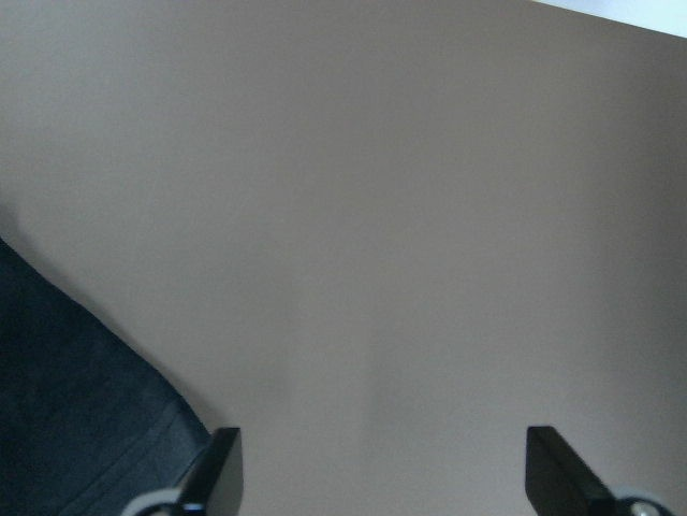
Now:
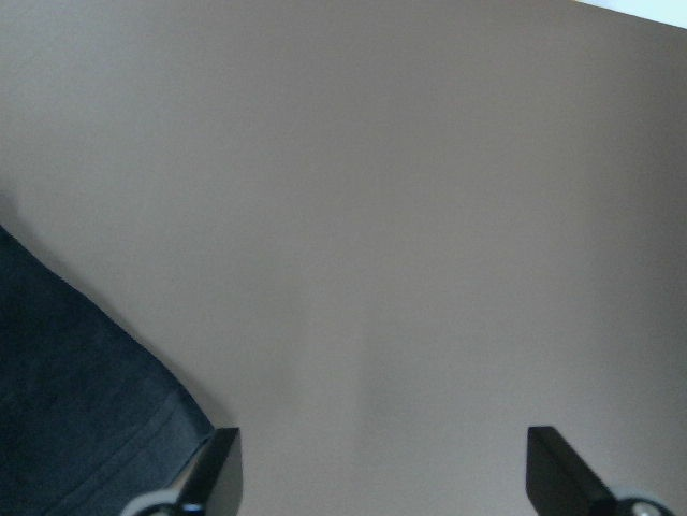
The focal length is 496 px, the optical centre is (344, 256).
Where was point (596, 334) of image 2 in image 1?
[592, 340]
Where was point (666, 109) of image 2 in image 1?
[660, 114]
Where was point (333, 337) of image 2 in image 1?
[330, 345]
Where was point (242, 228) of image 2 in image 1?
[239, 238]
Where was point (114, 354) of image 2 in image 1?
[113, 365]
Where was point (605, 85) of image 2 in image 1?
[600, 91]
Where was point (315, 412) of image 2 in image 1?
[312, 420]
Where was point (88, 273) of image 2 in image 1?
[87, 285]
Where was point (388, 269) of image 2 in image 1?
[384, 277]
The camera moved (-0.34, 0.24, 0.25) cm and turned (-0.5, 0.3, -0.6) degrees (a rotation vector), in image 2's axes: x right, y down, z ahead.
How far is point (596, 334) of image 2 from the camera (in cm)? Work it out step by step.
In image 1: (592, 340)
Lens distortion: small
Corrected for the turn = (592, 340) rotated by (0.5, -0.3, 0.6) degrees = (588, 338)
Disparity in x = 588 - 596 = -8 px, too small to triangulate
Depth by eye ≈ 25.3 cm
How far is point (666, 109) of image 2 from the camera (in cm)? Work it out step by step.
In image 1: (660, 114)
Lens distortion: small
Corrected for the turn = (660, 114) rotated by (0.5, -0.3, 0.6) degrees = (659, 113)
Disparity in x = 659 - 666 = -7 px, too small to triangulate
Depth by eye ≈ 32.7 cm
